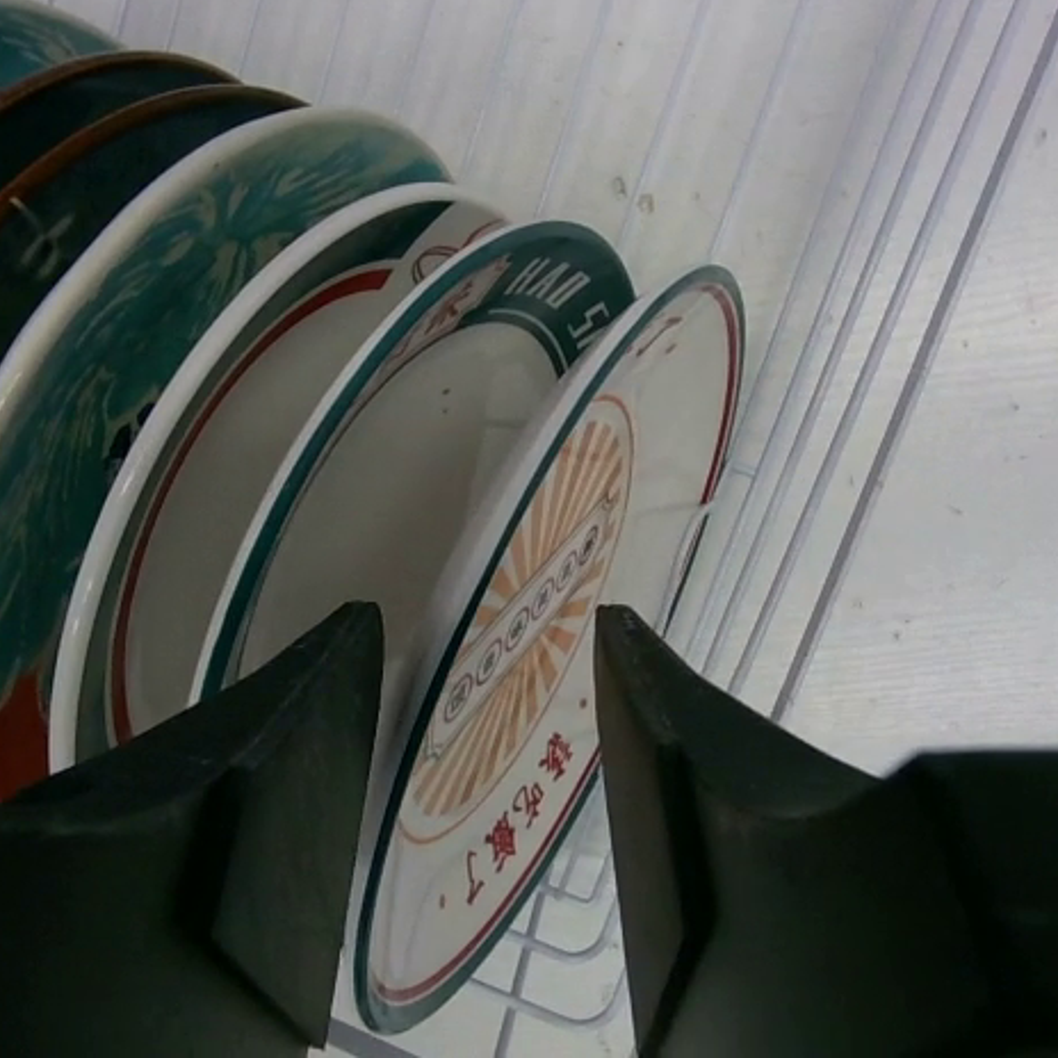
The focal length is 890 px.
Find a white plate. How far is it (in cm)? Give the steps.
Location: (206, 454)
Endpoints: (50, 737), (411, 186)
Size in pixels = sqrt((411 - 50)^2 + (737 - 186)^2) = 659 px
Real size ≈ 12.7 cm
Depth = focal length * real size / size in pixels = 890 * 12.7 / 659 = 17.2 cm
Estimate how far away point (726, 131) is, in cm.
31.0
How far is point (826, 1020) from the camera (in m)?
0.043
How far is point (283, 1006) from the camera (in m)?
0.084
